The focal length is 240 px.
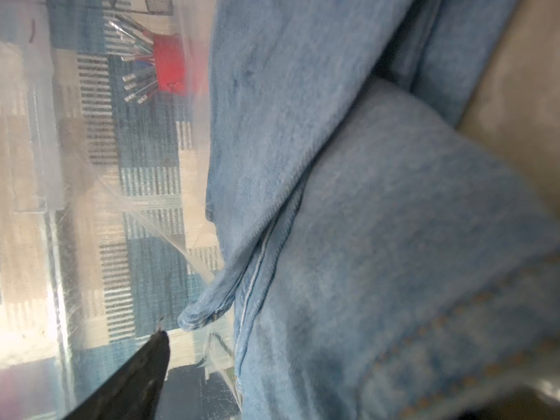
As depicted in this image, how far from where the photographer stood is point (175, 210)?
2.098 ft

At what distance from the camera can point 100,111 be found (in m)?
0.556

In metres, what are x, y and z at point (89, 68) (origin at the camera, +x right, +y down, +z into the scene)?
(-0.454, -0.314, 0.539)

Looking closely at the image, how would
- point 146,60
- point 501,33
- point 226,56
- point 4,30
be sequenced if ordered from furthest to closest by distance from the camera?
1. point 4,30
2. point 146,60
3. point 226,56
4. point 501,33

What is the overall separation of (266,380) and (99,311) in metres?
0.687

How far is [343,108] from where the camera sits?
6.6cm

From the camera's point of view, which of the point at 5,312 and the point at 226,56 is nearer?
the point at 226,56

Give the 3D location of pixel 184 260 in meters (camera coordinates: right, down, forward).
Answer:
(-0.272, 0.133, 0.661)

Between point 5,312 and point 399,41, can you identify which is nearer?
point 399,41

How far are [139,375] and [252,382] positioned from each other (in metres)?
0.079

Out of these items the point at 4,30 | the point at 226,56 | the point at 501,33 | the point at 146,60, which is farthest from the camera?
the point at 4,30

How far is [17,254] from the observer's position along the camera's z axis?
1.712 ft

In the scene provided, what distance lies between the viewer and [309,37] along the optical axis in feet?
0.260

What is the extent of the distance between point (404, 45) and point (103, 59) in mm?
732

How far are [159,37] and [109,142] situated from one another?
0.944 feet

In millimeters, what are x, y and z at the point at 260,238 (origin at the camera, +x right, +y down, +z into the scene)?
(-10, 12, 113)

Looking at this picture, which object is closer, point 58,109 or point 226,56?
point 226,56

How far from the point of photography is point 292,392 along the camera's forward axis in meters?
0.094

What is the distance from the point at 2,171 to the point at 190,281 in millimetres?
484

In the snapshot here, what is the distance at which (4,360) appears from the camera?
0.529 metres

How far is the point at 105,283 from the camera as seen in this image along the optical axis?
594 millimetres

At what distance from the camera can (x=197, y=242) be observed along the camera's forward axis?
0.669 metres

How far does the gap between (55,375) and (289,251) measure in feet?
2.708
